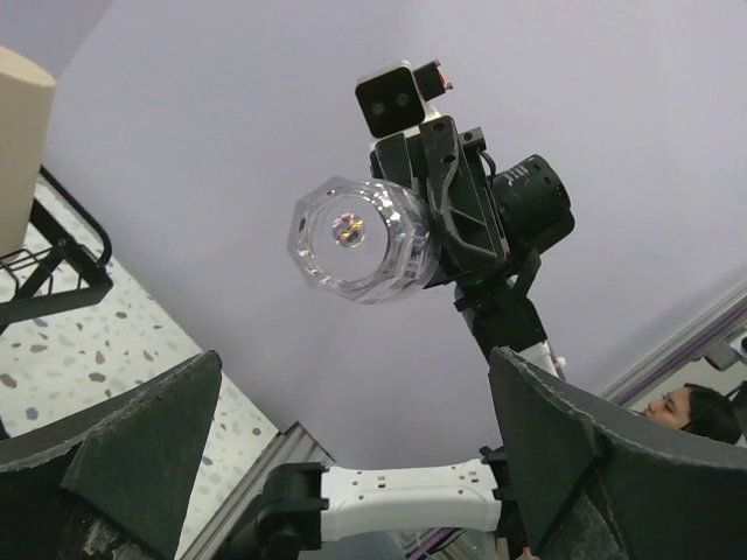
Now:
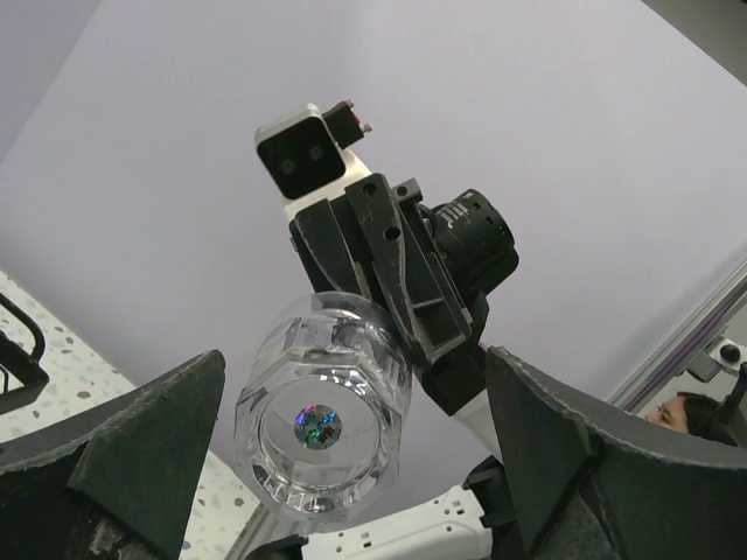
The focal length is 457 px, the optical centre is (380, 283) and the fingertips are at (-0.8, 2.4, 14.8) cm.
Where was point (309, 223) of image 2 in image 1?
[385, 150]
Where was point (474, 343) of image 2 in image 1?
[522, 295]
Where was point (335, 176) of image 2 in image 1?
[415, 122]
